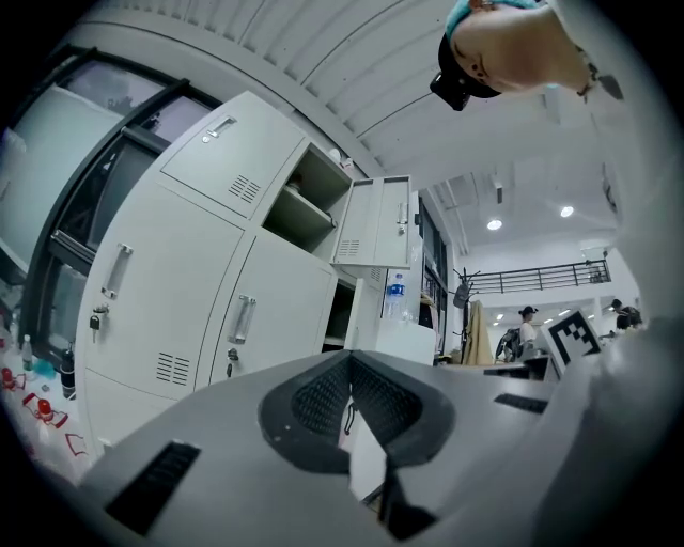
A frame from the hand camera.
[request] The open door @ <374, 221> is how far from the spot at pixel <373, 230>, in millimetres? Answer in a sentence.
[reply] My estimate is 38 mm.
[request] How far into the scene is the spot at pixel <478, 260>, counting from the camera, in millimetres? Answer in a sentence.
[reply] Its depth is about 5233 mm.
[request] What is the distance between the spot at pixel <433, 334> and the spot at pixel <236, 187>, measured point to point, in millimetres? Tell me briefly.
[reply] About 1108 mm.
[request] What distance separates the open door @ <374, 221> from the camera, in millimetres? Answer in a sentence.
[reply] The open door @ <374, 221> sits about 545 mm away.
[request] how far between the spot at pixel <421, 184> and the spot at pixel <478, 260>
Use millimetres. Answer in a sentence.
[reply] The distance is about 5924 mm.
